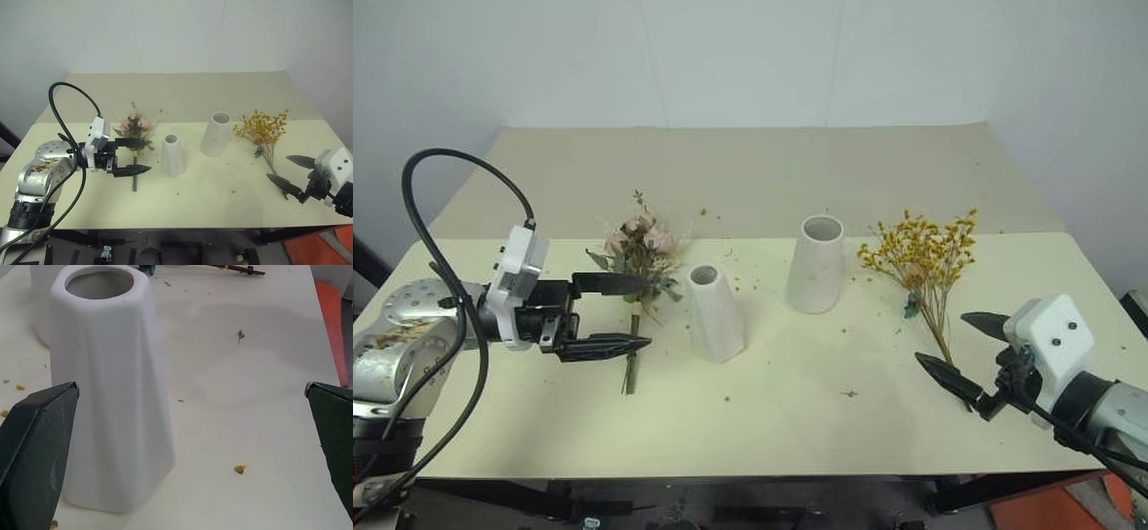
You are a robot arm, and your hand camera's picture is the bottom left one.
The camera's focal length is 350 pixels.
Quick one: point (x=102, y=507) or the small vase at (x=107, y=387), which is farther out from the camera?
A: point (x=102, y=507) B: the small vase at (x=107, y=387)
A
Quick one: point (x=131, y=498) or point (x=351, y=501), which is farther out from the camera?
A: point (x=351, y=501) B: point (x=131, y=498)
B
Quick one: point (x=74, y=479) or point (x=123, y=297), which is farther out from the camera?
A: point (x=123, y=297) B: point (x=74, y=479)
B
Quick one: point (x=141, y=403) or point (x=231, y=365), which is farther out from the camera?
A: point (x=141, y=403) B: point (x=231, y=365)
B
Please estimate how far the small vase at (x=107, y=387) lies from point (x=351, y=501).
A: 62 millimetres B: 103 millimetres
B
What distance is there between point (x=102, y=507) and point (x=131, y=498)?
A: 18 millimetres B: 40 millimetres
A
